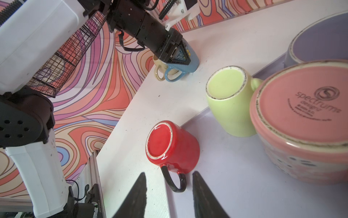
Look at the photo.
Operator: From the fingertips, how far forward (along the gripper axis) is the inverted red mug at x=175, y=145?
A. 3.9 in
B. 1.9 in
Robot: A. 3.9 in
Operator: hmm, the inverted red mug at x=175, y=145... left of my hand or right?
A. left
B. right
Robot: B. right
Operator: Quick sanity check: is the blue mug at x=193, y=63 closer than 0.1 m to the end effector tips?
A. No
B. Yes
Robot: A. No
